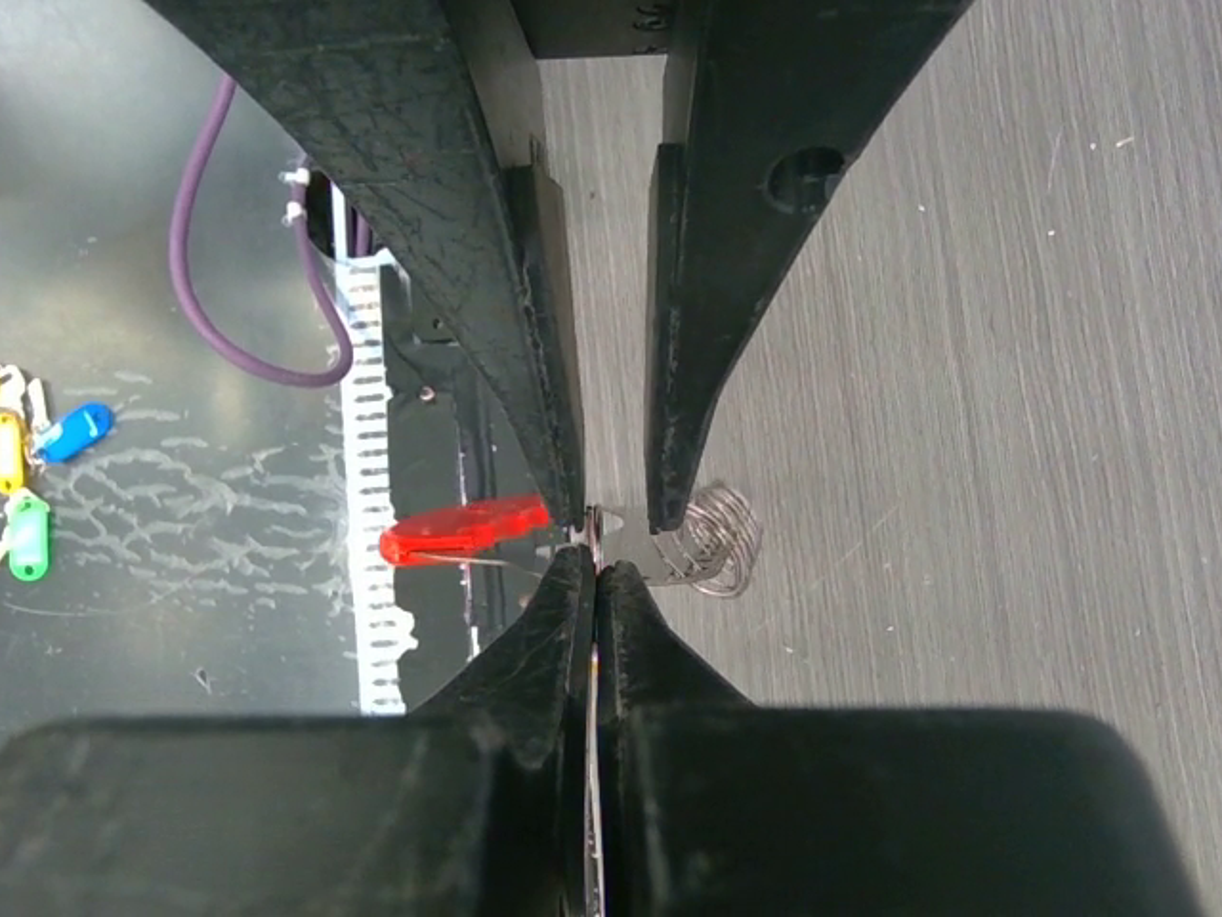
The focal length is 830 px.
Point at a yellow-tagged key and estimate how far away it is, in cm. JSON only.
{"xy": [8, 463], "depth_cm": 49.3}
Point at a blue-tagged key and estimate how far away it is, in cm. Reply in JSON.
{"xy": [81, 428], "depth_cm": 49.3}
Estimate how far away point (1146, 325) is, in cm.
45.5
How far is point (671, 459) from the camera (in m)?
0.130
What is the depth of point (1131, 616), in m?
0.444
